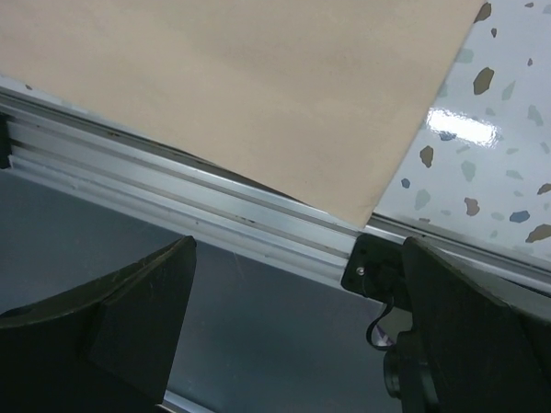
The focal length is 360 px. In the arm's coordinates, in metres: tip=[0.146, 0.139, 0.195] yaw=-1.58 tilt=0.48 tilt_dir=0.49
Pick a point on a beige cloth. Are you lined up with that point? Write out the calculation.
Beige cloth: at (297, 79)
Spot straight below the gripper: (353, 125)
Offset right in the image ≈ -0.049 m
Offset up in the image ≈ 0.037 m
Image right, in the arm's axes = (cos(yaw), sin(yaw)) = (cos(-1.58), sin(-1.58)) = (-0.009, -1.000)
Image up, in the arm's axes = (-sin(yaw), cos(yaw)) = (1.000, -0.009)
Move = offset right · image right + offset up · image up = -0.049 · (-0.009, -1.000) + 0.037 · (1.000, -0.009) = (0.037, 0.049) m
Target = tip + move = (0.146, 0.139) + (0.037, 0.049) = (0.183, 0.188) m
Distance to move = √(0.037² + 0.049²) = 0.061 m
Lined up (within 0.02 m)? 0.061 ≥ 0.02, so no
